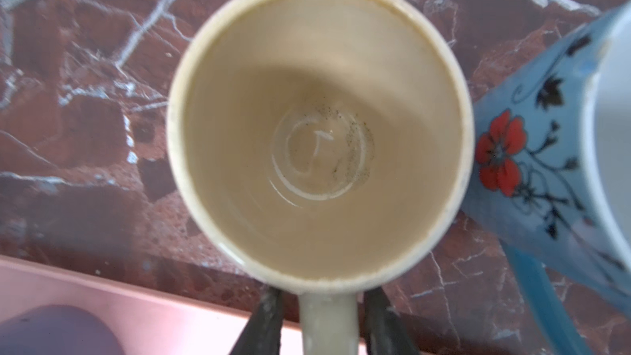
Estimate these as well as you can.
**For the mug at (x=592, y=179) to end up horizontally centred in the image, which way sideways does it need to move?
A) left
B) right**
A

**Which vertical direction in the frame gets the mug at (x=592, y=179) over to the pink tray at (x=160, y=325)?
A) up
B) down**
B

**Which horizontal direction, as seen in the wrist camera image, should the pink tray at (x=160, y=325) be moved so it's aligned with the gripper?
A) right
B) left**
A

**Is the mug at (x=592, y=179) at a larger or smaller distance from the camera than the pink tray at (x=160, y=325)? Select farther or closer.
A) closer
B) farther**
A

